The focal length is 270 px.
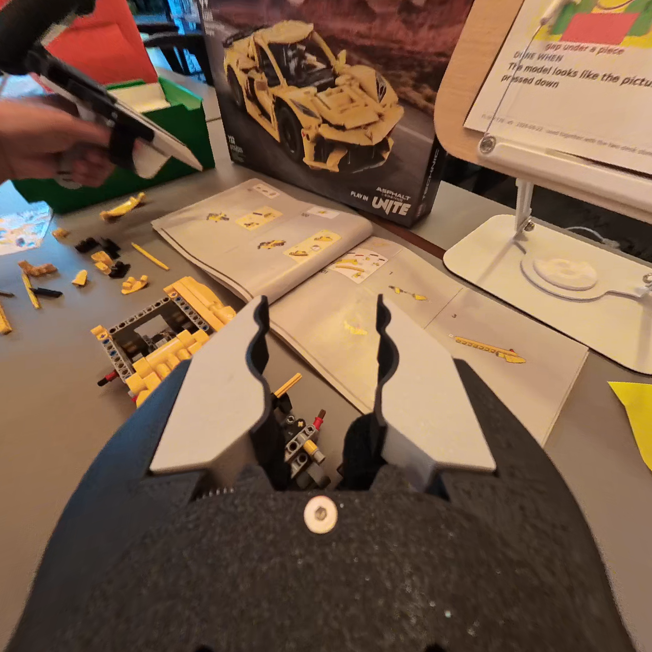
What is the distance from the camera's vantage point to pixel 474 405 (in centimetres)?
7.5

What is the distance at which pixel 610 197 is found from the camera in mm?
179

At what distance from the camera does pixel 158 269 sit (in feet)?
1.125

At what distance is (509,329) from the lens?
0.271 meters

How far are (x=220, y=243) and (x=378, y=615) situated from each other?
15.25 inches

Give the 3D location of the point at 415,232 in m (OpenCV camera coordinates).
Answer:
(0.124, -0.130, 0.379)

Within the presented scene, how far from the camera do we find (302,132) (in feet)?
1.287

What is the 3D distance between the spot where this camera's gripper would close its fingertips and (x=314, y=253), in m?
0.185

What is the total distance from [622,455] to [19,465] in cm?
44.9

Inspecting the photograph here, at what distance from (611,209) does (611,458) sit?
17.8cm

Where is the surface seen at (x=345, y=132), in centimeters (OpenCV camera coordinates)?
(2.5, -25.0, 35.3)

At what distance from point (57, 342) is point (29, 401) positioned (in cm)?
6.3

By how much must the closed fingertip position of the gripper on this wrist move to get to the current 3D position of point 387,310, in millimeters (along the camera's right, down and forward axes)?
(27, 9, -34)

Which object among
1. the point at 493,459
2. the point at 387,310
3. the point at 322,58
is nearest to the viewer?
the point at 493,459

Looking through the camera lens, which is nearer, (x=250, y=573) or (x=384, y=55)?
(x=250, y=573)

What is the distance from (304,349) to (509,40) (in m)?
0.292

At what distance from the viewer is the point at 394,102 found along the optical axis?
29.9 cm

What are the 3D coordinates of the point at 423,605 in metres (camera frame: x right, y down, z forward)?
(0.014, 0.041, 0.040)

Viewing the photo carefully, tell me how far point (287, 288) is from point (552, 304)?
11.03 inches

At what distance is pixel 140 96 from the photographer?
1.740 ft

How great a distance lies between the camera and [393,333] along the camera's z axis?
0.104m

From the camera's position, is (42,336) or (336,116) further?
(336,116)

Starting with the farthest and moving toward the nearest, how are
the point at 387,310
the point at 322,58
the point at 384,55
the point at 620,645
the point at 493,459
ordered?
the point at 322,58 > the point at 384,55 > the point at 387,310 > the point at 493,459 > the point at 620,645

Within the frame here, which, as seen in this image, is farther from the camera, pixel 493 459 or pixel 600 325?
pixel 600 325

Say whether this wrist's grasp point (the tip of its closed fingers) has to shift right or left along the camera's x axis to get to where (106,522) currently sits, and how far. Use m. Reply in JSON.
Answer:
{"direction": "left", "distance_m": 0.041}

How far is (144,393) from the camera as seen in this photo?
0.170m

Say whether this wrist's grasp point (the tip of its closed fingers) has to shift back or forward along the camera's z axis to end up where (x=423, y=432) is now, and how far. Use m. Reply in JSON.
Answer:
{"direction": "back", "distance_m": 0.084}
